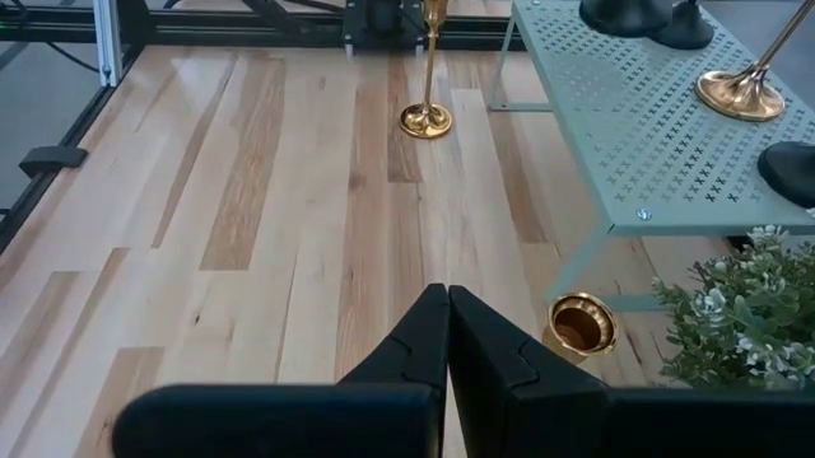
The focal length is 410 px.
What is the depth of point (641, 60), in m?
0.384
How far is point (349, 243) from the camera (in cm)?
40.9
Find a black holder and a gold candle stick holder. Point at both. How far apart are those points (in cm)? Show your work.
Black holder: pixel (787, 158), depth ≈ 28.6 cm
Gold candle stick holder: pixel (581, 331), depth ≈ 20.0 cm
Gap in the image plane ≈ 20.7 cm
Depth gap = 28.6 - 20.0 = 8.6 cm
Distance = √(gap in the image plane² + depth gap²) = √(20.7² + 8.6²) = 22.4 cm
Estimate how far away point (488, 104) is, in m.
0.559
